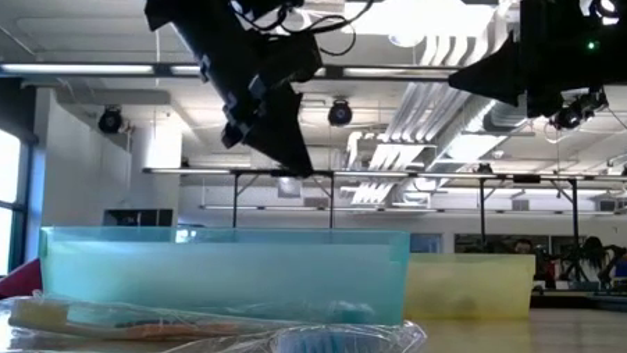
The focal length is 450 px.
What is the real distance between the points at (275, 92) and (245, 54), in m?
0.047
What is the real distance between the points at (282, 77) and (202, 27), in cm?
11.3
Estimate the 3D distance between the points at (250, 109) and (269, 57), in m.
0.091
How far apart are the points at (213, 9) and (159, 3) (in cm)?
5.0
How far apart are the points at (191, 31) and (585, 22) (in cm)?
37.3
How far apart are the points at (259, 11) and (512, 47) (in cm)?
25.2
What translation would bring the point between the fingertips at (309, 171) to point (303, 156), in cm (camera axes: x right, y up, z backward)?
-0.6, 1.4, 1.0
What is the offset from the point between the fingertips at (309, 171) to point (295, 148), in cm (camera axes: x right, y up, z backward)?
-1.4, 2.1, 1.6
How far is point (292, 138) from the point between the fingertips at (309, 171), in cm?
3.9
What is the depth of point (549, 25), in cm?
38.7
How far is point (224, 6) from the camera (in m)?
0.424
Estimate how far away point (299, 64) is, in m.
0.370
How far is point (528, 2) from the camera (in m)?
0.391
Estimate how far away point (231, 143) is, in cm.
50.5
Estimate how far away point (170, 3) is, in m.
0.418
